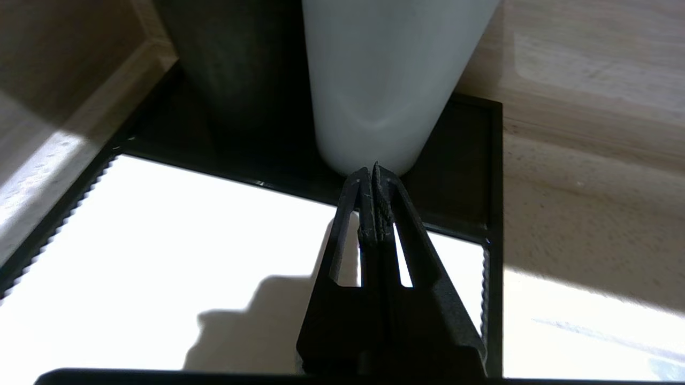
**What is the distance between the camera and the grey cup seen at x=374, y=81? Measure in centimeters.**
13.2 cm.

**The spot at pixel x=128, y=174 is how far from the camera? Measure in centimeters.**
17.7 cm.

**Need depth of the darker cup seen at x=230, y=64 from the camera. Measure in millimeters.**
151 mm.

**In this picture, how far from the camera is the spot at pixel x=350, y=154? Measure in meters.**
0.171 m.

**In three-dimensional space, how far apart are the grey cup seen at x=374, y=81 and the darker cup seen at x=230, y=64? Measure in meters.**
0.065 m.

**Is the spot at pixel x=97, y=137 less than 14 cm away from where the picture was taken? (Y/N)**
N.

